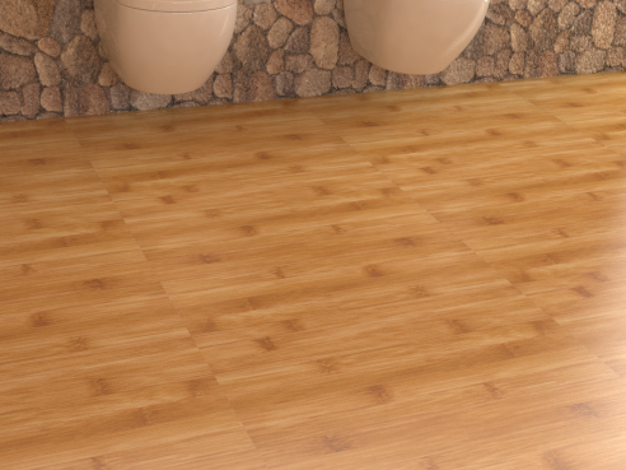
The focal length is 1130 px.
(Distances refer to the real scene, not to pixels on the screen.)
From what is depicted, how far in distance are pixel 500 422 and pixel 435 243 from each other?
825mm

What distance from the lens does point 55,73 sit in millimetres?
3687

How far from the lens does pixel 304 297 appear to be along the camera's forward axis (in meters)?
2.71

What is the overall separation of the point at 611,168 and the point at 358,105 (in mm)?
947

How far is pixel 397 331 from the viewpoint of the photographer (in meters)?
2.59

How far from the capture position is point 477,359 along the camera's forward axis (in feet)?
8.17

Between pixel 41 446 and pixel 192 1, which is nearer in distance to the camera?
pixel 41 446

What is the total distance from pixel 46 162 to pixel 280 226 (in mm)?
821

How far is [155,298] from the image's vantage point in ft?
8.78

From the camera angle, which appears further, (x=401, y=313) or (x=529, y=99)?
(x=529, y=99)

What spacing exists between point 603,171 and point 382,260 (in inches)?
40.1

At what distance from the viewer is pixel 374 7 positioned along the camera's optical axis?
3.72m

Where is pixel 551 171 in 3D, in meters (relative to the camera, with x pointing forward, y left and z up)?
(3.54, -0.75, 0.20)

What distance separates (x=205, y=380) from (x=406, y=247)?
830mm

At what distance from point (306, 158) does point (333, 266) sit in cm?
75

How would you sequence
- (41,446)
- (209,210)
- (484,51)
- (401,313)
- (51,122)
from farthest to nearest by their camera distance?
(484,51), (51,122), (209,210), (401,313), (41,446)

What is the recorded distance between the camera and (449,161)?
358 centimetres

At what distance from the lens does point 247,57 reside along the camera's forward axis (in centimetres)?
392

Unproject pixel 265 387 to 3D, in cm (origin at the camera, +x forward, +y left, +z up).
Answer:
(235, 10, -32)

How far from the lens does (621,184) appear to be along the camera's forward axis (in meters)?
3.47

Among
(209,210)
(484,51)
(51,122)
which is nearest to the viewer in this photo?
(209,210)

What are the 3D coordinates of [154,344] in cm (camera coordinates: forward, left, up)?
(249, 35, -24)

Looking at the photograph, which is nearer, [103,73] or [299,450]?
[299,450]
